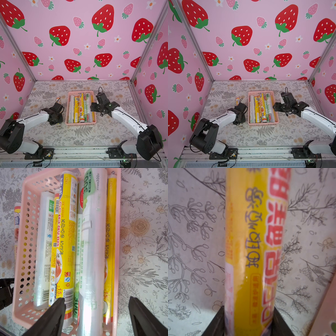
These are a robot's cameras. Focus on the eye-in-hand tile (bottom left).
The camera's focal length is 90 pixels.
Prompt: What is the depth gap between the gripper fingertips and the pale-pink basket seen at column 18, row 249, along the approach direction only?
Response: 0.165 metres

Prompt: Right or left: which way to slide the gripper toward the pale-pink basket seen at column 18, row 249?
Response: Left

